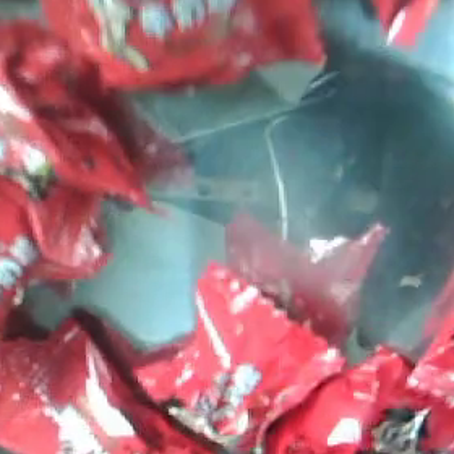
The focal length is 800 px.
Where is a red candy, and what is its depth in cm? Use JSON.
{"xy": [164, 13], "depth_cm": 10.8}
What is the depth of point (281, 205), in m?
0.14
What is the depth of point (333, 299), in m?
0.15
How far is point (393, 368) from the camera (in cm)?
14.8
